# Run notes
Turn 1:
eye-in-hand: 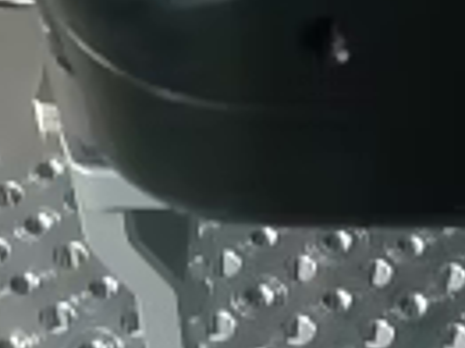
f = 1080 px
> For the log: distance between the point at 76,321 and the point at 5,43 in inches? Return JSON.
{"answer_in": 4.2}
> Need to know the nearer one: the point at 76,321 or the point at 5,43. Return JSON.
{"answer": "point at 76,321"}
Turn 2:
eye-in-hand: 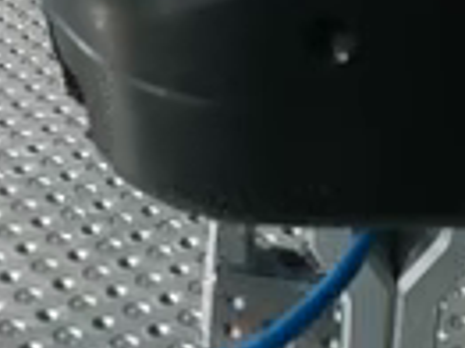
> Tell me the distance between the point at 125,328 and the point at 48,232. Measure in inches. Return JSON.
{"answer_in": 2.8}
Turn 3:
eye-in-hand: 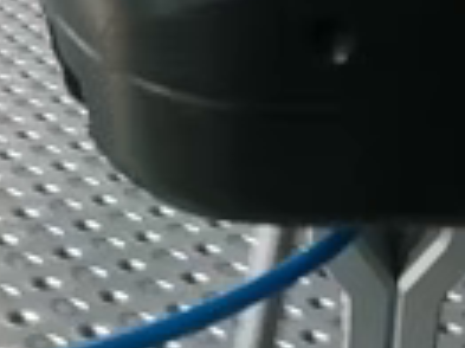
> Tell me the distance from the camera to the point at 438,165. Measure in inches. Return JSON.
{"answer_in": 3.3}
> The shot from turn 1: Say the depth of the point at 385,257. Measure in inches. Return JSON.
{"answer_in": 11.2}
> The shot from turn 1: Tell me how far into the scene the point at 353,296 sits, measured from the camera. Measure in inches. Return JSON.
{"answer_in": 10.8}
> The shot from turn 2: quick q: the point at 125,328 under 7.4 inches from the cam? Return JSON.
{"answer": false}
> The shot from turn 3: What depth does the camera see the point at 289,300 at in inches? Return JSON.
{"answer_in": 12.8}
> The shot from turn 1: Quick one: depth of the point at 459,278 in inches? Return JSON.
{"answer_in": 11.0}
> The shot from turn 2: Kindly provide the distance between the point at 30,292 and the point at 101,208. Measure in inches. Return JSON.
{"answer_in": 2.7}
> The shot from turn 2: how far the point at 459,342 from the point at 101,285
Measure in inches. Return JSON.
{"answer_in": 5.3}
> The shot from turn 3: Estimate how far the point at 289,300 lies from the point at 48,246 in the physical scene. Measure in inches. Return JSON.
{"answer_in": 3.0}
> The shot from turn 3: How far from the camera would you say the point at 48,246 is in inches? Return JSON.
{"answer_in": 13.2}
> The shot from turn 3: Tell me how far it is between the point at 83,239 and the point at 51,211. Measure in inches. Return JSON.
{"answer_in": 0.8}
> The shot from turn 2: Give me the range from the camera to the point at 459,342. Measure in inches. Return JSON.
{"answer_in": 15.2}
